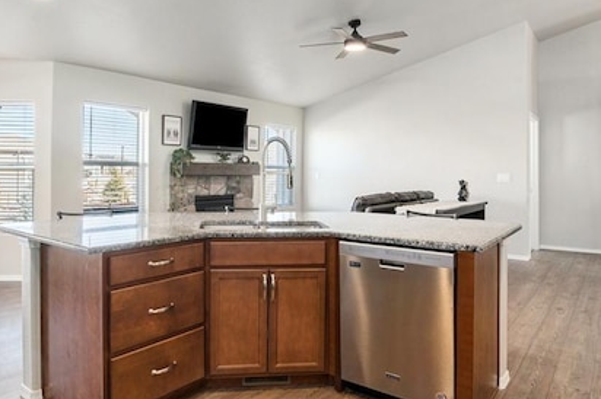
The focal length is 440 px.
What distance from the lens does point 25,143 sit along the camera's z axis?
4.95m

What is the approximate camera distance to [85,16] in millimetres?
4014

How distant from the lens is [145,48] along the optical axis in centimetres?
497

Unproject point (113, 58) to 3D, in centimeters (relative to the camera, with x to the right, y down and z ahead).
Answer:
(-227, -171, 510)

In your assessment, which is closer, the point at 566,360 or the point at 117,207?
the point at 566,360

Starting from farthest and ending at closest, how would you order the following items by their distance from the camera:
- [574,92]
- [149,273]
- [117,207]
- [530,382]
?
[574,92] > [117,207] > [530,382] > [149,273]

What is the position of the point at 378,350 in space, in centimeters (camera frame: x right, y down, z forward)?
(40, 77, 239)

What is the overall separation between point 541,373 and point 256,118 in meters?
5.97

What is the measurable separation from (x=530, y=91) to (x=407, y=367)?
5649 millimetres

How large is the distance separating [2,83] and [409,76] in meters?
5.90

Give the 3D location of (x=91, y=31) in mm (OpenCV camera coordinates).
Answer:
(-2170, -1745, 4321)

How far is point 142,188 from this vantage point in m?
6.05

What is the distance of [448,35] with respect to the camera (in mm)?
6300

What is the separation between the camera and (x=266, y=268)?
2.47 m

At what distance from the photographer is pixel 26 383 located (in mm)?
2400

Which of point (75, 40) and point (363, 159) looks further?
point (363, 159)

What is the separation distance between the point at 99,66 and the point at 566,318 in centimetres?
562

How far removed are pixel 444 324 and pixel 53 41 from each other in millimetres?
4575

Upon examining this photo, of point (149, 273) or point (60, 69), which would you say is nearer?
point (149, 273)

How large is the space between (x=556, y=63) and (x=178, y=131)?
615 centimetres

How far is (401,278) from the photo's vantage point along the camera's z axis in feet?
7.40

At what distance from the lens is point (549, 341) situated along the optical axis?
349cm

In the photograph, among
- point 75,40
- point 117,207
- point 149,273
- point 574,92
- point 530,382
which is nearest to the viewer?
point 149,273
